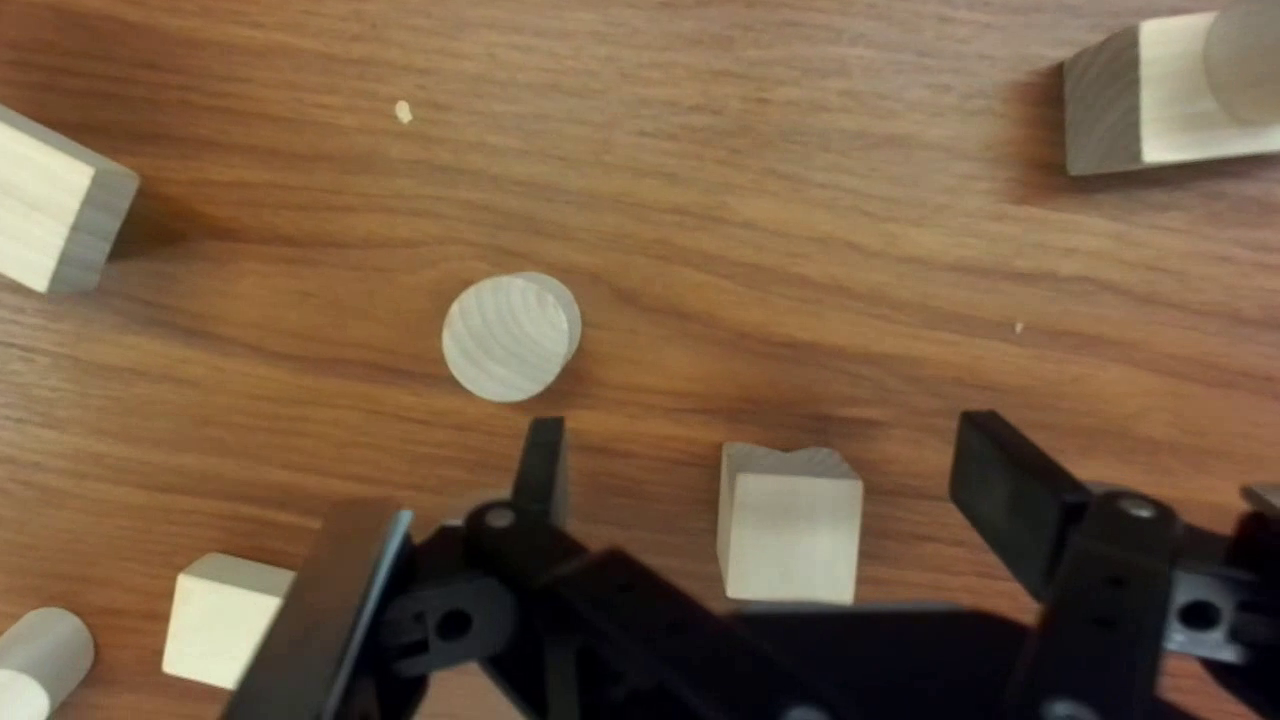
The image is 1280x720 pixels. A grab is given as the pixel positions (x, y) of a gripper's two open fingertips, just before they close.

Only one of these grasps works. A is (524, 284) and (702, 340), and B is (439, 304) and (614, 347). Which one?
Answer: B

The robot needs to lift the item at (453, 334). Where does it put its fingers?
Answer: [[472, 243], [579, 406]]

